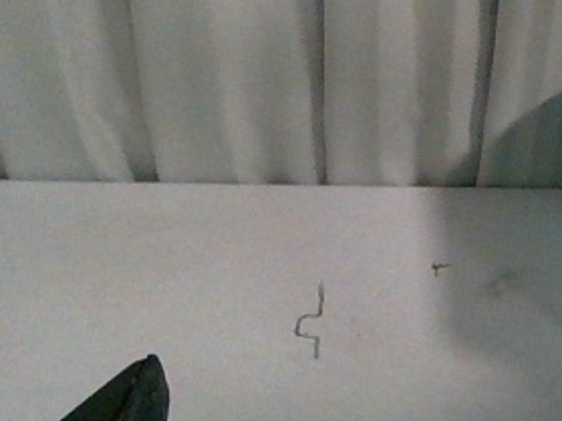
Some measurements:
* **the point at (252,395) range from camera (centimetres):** 46.3
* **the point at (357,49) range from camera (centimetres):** 56.7
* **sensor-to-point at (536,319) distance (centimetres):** 49.5
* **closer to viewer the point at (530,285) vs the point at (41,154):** point at (530,285)
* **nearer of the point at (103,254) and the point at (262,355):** point at (262,355)
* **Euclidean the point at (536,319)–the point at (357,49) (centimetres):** 22.5
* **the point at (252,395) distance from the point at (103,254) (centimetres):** 18.3
